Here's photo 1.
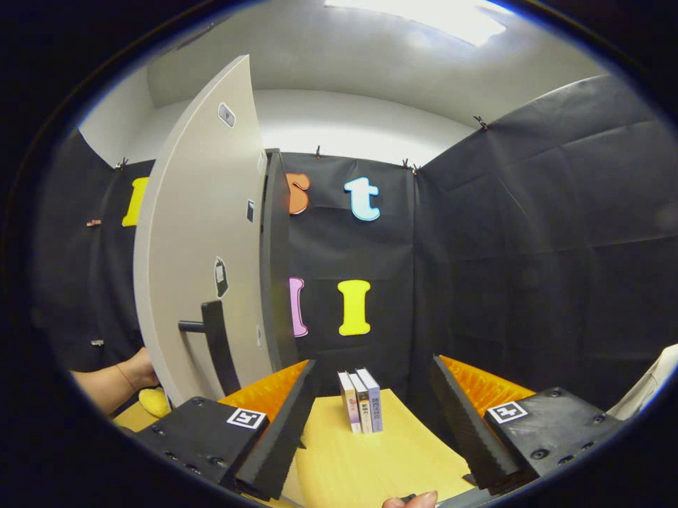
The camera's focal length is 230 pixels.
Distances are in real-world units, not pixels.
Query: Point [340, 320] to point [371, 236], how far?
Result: 0.308 meters
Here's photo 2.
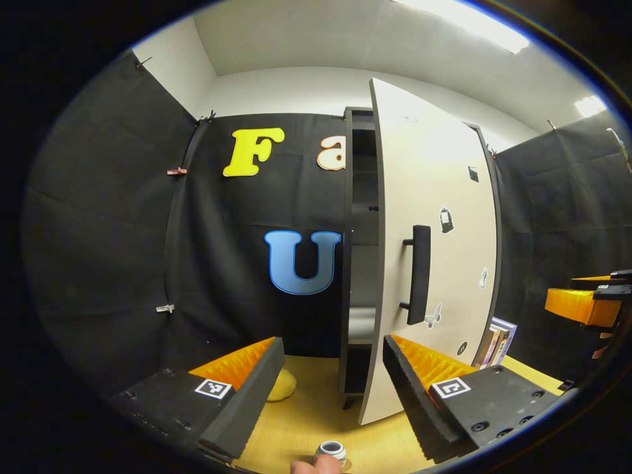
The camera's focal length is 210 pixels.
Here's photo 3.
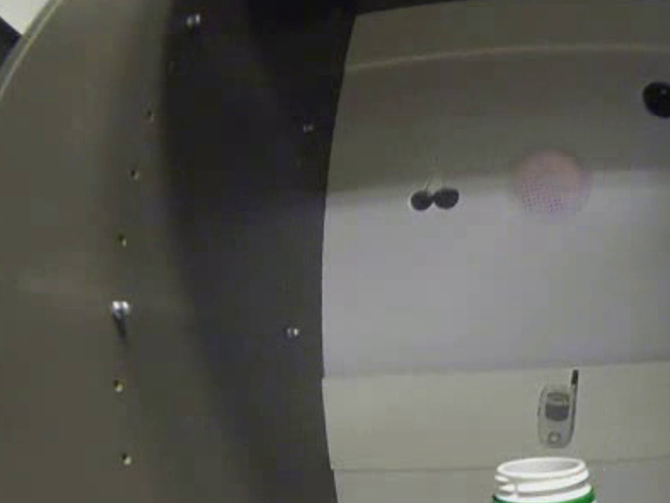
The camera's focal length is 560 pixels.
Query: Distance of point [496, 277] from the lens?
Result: 0.368 meters
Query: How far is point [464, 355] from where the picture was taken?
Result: 0.360 meters
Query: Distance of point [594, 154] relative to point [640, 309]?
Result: 0.139 meters
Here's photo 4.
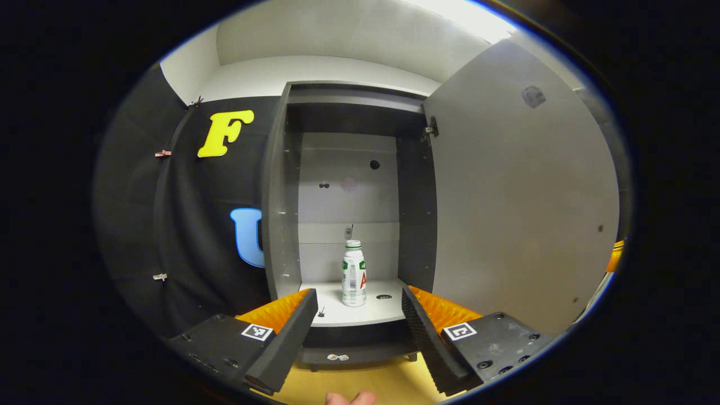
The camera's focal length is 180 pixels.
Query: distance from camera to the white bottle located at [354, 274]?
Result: 0.401 meters
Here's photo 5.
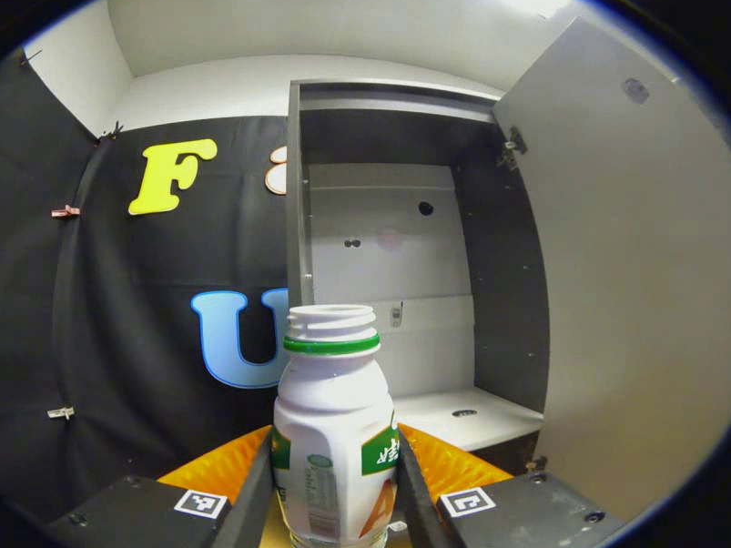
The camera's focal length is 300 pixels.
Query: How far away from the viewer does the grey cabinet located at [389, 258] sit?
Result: 0.632 meters
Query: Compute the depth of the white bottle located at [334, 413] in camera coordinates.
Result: 0.091 meters
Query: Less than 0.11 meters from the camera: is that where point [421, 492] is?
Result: yes
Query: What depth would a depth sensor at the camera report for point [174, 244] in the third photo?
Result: 0.262 meters
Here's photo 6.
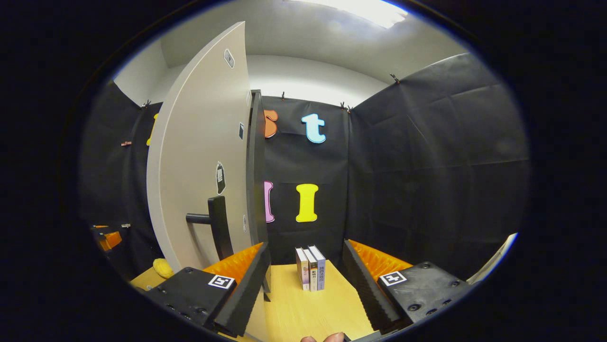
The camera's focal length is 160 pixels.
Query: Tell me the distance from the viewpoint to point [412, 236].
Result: 0.332 meters
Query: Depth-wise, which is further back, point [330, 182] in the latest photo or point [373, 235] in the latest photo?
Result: point [330, 182] in the latest photo
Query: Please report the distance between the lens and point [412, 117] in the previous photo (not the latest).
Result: 0.438 meters
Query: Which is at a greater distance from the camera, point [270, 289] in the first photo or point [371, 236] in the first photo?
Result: point [371, 236] in the first photo
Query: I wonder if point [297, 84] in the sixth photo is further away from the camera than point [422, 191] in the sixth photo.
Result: yes
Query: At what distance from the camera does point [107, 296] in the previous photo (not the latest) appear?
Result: 0.600 meters
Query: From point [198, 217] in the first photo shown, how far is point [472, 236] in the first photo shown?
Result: 0.532 meters
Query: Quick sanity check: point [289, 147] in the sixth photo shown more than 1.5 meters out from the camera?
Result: no
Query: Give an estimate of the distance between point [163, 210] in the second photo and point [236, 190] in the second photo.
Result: 0.377 meters
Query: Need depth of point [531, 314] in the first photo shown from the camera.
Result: 0.284 meters
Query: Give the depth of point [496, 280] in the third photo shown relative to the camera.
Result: 0.367 meters
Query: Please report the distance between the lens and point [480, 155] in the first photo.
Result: 0.415 meters
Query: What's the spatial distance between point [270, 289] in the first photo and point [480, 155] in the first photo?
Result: 0.545 meters
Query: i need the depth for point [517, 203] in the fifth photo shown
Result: 0.445 meters
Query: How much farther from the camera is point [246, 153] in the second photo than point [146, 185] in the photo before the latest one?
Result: 0.217 meters
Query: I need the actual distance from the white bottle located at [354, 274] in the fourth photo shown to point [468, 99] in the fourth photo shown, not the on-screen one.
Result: 0.496 meters
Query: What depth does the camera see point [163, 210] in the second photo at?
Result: 0.794 meters
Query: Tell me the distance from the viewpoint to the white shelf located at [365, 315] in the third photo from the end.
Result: 0.359 meters
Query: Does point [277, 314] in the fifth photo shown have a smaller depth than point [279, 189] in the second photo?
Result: yes
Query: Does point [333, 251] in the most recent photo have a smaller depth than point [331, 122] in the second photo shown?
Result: yes
